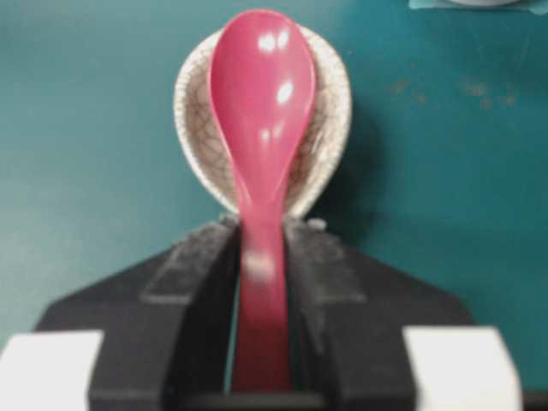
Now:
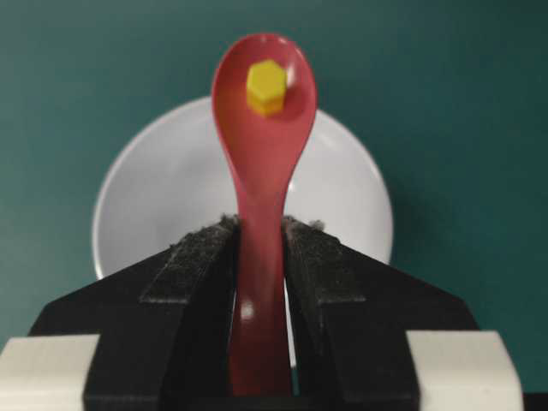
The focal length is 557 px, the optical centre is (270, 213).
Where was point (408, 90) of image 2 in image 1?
out of view
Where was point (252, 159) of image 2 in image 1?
moved
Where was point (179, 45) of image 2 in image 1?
out of view
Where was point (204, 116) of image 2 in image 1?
out of view
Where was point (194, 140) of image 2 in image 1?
out of view
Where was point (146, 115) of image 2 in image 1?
out of view
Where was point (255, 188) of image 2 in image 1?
moved
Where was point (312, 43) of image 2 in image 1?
out of view
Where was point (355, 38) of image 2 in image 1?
out of view
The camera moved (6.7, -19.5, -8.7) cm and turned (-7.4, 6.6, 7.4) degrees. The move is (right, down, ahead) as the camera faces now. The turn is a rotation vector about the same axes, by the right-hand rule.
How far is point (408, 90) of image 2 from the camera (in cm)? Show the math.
Same point in image 1: out of view, so can't triangulate
Depth ≈ 38.3 cm
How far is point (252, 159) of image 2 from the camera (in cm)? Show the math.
Same point in image 1: it moved, so can't triangulate
Depth ≈ 17.1 cm
